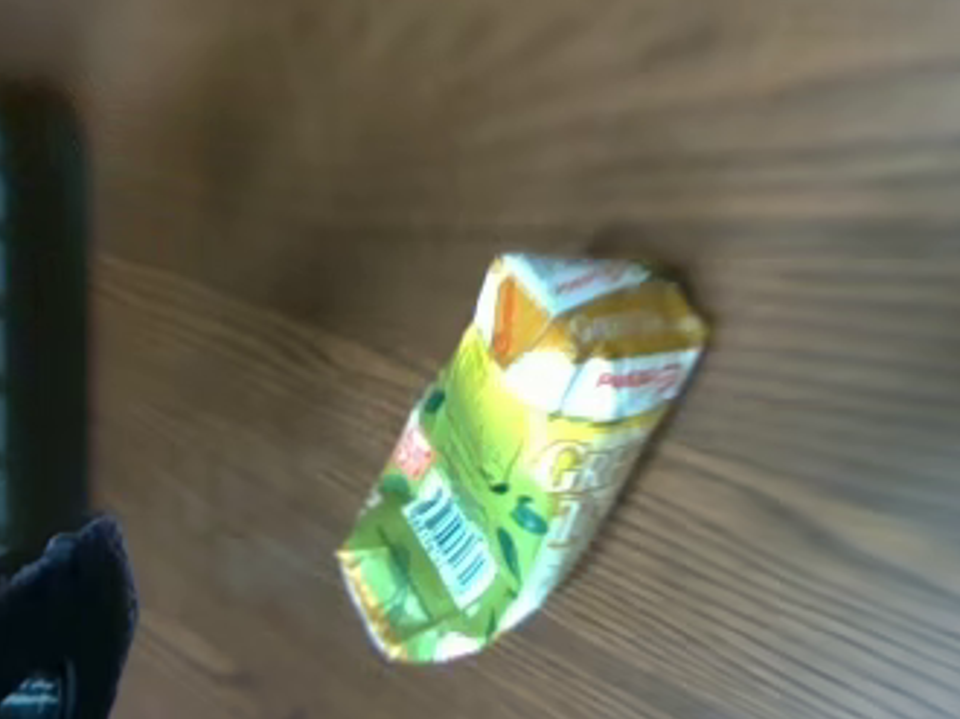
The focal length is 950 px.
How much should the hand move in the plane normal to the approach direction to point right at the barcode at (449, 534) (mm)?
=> 39 millimetres left, then 122 millimetres down
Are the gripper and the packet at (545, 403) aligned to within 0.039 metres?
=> no
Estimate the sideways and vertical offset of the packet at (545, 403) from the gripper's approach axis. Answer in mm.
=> 11 millimetres left, then 71 millimetres down
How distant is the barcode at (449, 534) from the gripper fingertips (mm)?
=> 186 millimetres
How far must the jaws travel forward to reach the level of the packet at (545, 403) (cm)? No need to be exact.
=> 13 centimetres
